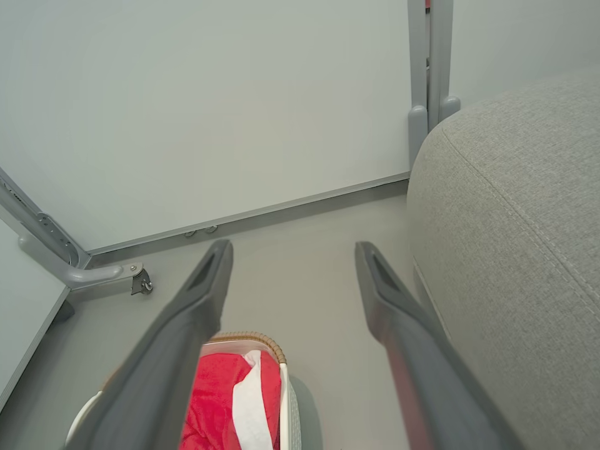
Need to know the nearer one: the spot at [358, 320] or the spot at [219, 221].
The spot at [358, 320].
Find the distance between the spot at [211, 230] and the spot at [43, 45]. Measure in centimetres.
56.2 cm.
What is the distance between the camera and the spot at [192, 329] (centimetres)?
7.6 cm.
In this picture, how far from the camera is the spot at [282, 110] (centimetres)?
63.8 cm.
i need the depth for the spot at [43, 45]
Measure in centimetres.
52.1 cm.
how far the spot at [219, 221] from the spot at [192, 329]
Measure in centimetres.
76.4 cm.
